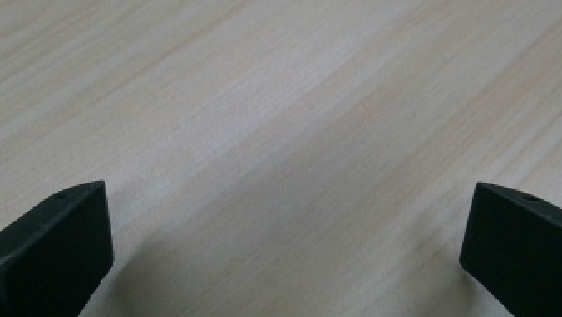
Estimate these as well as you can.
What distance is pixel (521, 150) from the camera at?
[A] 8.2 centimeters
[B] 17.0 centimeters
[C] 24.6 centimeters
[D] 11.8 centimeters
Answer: D
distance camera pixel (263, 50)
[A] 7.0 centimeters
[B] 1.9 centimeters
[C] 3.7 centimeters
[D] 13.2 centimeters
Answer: D
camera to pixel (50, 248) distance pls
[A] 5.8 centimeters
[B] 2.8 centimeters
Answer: A
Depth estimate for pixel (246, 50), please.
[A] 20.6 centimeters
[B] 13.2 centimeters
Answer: B
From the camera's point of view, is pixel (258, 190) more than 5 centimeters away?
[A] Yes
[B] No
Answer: A
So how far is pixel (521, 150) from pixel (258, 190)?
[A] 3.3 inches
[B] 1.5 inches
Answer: A
